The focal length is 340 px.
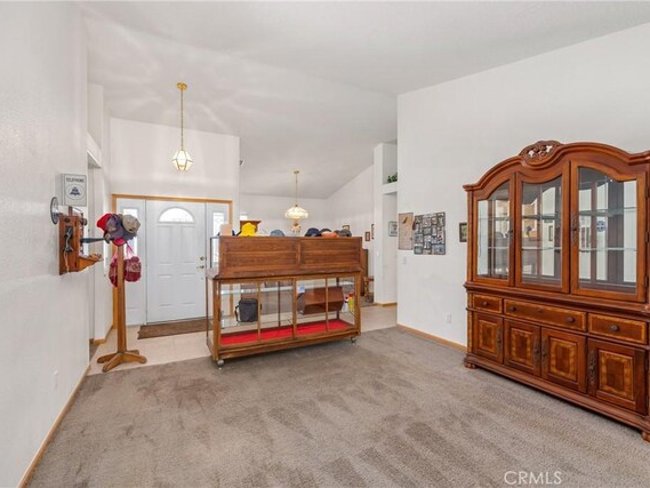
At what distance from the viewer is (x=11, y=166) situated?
1.98 metres

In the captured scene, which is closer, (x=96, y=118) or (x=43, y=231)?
(x=43, y=231)

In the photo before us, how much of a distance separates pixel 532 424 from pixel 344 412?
1.47 meters

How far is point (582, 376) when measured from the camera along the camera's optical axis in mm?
2689

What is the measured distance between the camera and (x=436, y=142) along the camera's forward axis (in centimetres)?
469

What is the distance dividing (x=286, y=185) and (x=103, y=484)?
28.5 ft

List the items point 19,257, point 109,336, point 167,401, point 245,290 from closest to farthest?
1. point 19,257
2. point 167,401
3. point 245,290
4. point 109,336

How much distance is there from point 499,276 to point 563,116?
1728mm

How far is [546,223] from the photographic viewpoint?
3077 millimetres

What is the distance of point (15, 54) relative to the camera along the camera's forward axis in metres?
2.06

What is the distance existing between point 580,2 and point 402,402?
11.9ft

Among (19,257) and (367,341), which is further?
(367,341)

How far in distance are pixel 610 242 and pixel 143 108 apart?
6.04m

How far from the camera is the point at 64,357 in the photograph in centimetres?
292

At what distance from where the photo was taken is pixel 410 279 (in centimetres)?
518

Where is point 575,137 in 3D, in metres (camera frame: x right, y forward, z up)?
(2.45, 3.21, 1.04)

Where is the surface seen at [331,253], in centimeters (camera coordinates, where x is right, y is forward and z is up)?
(10, 446, -12)

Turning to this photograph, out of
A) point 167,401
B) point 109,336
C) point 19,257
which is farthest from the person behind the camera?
point 109,336

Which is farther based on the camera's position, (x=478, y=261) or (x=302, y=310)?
(x=302, y=310)

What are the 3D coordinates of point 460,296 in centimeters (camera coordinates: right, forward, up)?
(177, 433, -68)

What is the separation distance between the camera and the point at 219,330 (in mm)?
3902

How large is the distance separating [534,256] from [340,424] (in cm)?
235

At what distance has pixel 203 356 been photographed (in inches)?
169
